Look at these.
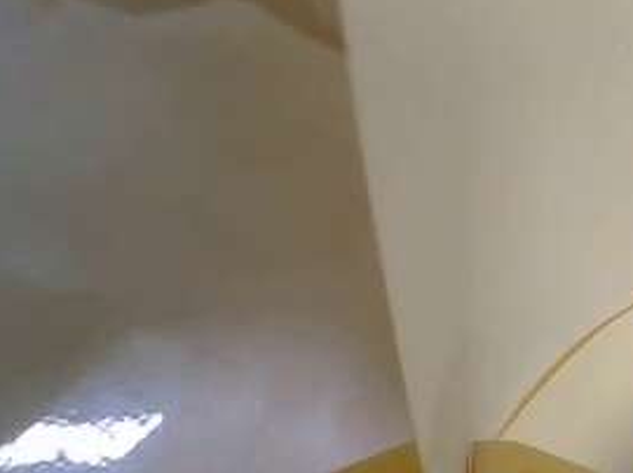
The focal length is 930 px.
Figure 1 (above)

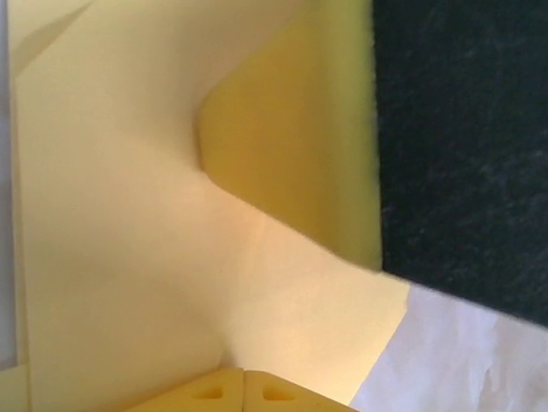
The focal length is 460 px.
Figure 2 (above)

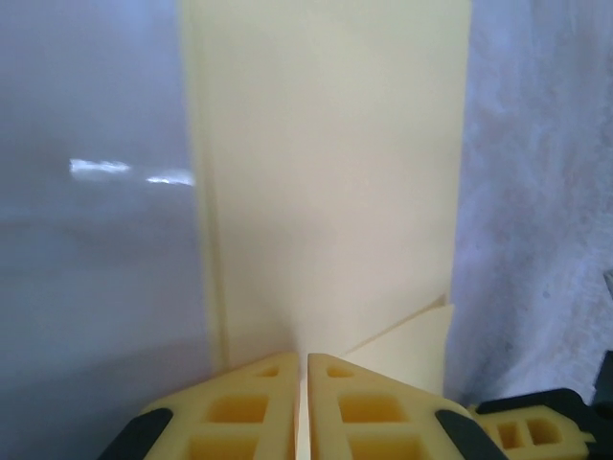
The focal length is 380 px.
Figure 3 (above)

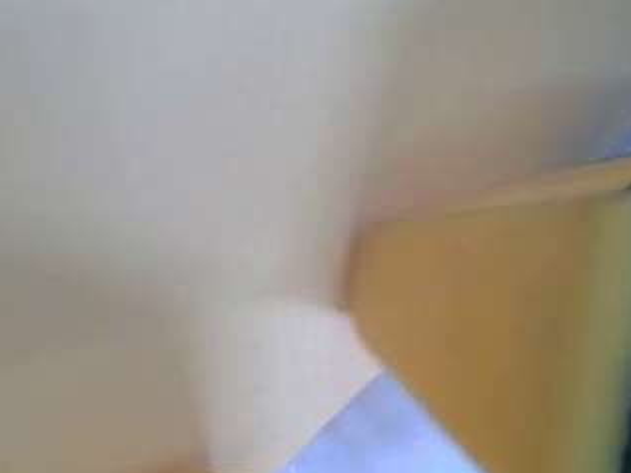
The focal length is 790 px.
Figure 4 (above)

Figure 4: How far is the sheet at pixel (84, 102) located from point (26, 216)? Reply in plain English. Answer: distance from the sheet at pixel (84, 102) to point (26, 216) is roughly 1.5cm
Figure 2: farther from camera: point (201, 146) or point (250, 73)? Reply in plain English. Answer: Of point (201, 146) and point (250, 73), the one farther from the camera is point (201, 146).
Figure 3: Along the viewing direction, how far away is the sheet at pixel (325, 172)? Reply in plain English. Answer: The sheet at pixel (325, 172) has a depth from the camera of 9.3cm.
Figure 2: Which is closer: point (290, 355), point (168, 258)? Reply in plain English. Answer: Between point (168, 258) and point (290, 355), the nearer to the camera turns out to be point (168, 258).
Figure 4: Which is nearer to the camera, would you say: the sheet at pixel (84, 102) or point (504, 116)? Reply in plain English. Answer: Between the sheet at pixel (84, 102) and point (504, 116), the one closer to the camera is the sheet at pixel (84, 102).
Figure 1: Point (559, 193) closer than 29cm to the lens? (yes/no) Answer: Yes.
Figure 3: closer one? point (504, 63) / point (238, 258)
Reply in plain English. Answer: Of point (504, 63) and point (238, 258), the one in front from the camera's view is point (238, 258).
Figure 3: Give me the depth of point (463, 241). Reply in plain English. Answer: Point (463, 241) is at a depth of 14.5cm.
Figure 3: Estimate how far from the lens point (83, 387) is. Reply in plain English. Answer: The camera depth at point (83, 387) is 6.5cm.
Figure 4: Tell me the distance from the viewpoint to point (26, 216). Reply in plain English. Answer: The distance between the lens and point (26, 216) is 8.9cm.
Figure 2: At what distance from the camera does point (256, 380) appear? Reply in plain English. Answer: The photo places point (256, 380) at a depth of 8.3cm.
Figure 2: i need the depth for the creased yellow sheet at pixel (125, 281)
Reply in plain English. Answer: The camera depth at the creased yellow sheet at pixel (125, 281) is 7.7cm.
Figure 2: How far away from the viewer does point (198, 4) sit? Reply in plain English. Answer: Looking through the camera, point (198, 4) is about 8.2cm away.
